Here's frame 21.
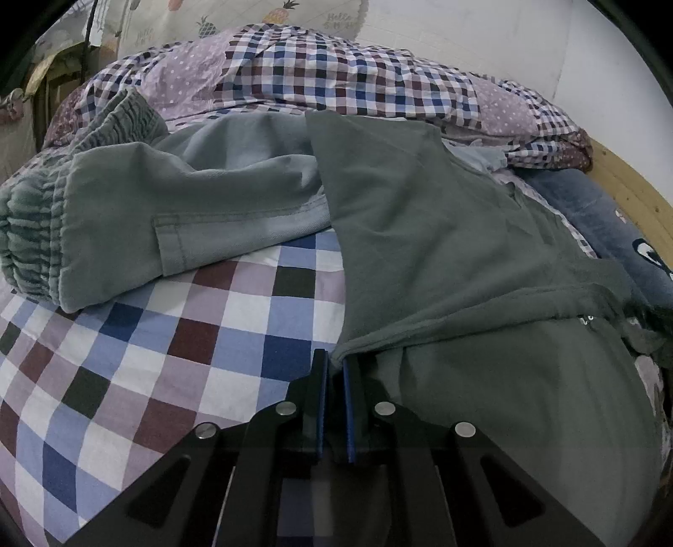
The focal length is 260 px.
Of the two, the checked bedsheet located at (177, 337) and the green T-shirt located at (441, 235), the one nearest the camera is the checked bedsheet.
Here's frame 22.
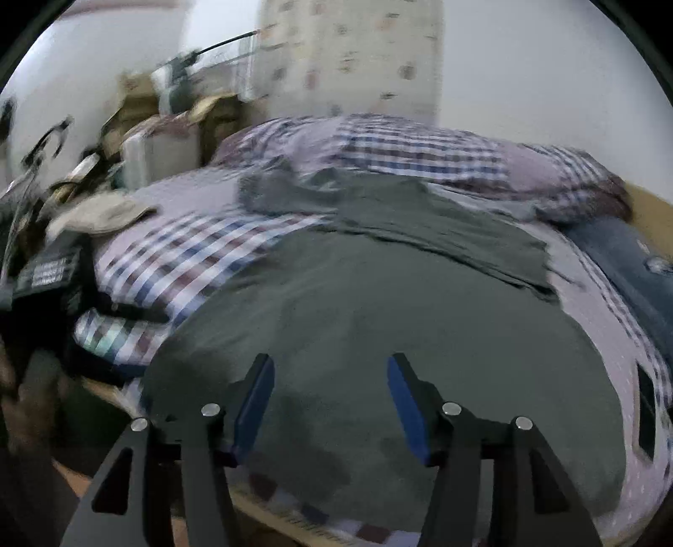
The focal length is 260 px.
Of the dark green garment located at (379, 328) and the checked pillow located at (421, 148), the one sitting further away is the checked pillow.
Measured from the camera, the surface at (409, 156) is 32in away.
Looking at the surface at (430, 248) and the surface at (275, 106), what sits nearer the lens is the surface at (430, 248).
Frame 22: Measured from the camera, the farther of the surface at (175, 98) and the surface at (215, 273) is the surface at (175, 98).
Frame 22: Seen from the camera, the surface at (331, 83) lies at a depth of 45in.
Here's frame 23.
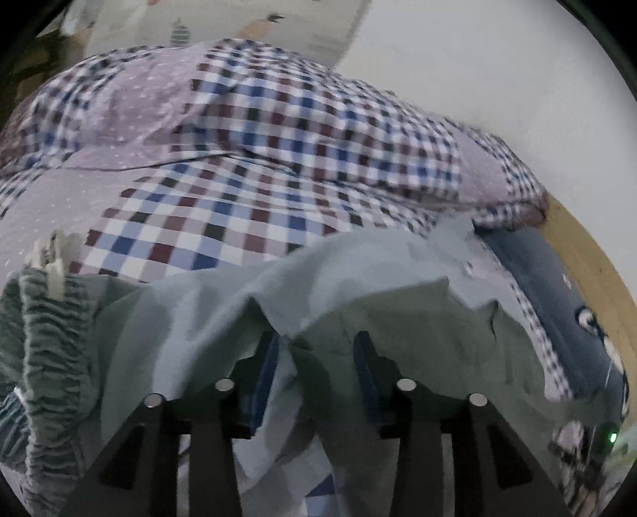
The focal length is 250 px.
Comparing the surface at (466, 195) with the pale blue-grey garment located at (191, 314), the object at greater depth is the surface at (466, 195).
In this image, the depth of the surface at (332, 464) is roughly 6in.
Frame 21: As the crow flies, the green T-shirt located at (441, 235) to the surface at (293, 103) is 20in.
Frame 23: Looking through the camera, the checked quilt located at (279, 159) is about 17in away.
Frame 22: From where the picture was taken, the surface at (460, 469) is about 2in away.
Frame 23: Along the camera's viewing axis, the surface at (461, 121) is 32in out.
